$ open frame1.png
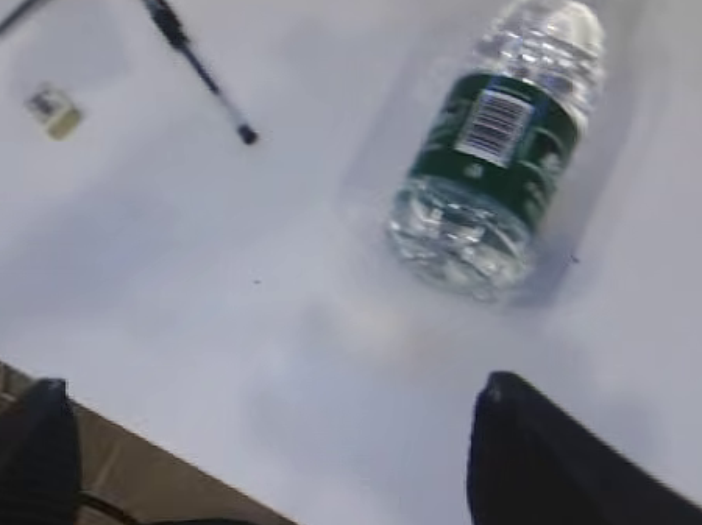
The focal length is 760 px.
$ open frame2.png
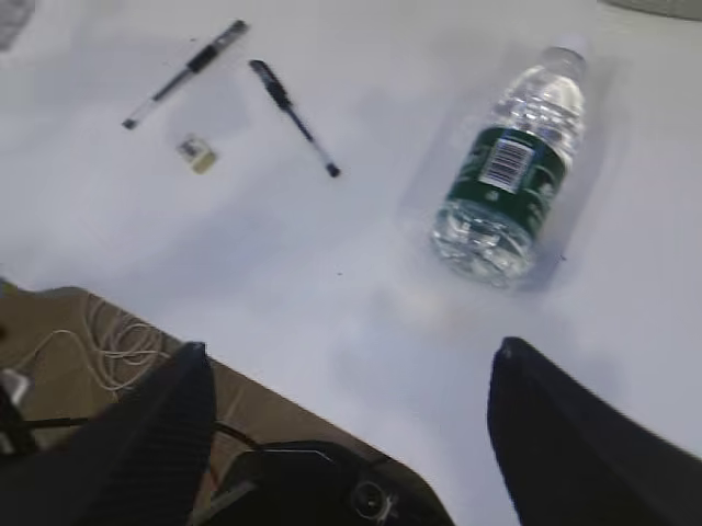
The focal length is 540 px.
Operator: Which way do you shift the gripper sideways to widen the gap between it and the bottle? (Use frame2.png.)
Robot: left
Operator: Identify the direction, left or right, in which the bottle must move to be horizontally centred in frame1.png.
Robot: left
